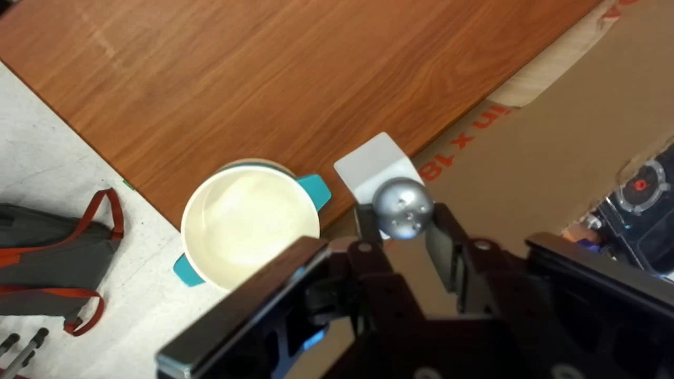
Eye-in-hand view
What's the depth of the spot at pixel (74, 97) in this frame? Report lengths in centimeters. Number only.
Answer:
35.5
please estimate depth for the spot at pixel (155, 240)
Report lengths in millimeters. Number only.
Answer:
1142
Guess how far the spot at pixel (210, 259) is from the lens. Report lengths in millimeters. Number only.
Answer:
383
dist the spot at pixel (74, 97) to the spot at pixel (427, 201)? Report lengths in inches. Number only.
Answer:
13.9
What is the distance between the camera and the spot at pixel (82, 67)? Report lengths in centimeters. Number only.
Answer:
34.9
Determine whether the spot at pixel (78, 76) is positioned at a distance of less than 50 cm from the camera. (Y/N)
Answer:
Y
